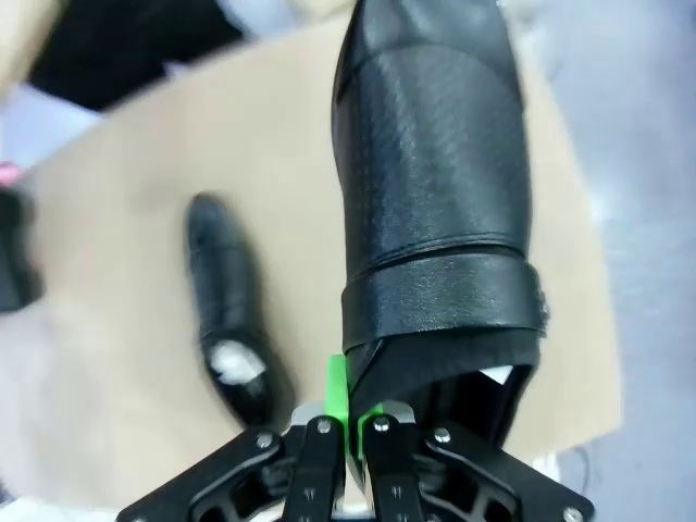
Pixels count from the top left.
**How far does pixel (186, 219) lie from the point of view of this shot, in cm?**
41.5 cm

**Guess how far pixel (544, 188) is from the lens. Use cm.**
40.2 cm

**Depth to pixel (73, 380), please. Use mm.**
487 mm

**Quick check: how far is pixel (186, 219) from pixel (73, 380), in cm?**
33.7 cm

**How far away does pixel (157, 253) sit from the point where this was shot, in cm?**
45.4 cm

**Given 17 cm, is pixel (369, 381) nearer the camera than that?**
yes

